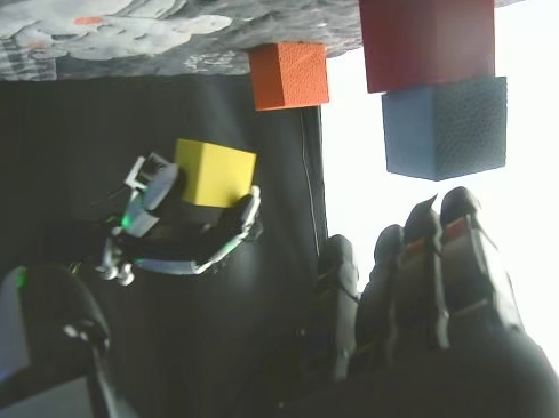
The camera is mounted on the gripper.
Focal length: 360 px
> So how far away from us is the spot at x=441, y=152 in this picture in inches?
8.3 in.
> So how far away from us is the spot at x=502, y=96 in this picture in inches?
8.4 in.
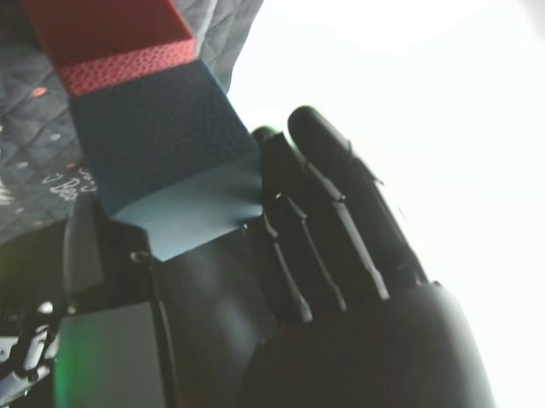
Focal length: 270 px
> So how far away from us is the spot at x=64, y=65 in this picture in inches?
3.5 in.
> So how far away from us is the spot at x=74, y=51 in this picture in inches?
3.6 in.
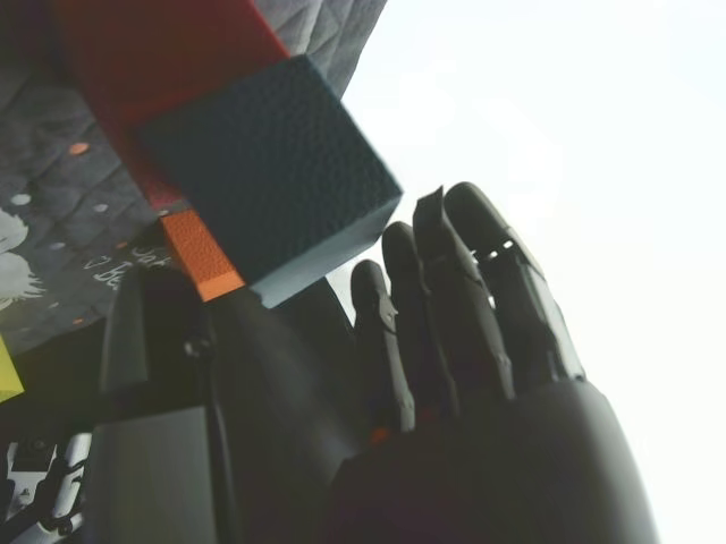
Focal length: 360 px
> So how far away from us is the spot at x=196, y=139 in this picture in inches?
3.4 in.
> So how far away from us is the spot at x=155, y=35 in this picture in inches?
3.5 in.
